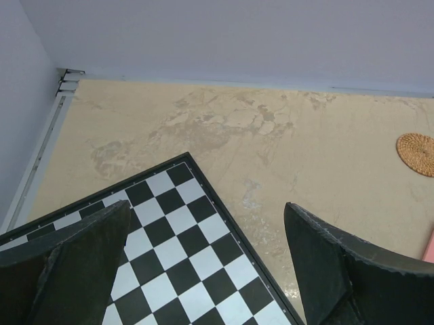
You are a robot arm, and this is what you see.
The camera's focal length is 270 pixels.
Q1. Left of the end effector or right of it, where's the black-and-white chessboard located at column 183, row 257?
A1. left

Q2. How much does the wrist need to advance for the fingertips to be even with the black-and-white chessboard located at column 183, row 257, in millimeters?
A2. 67

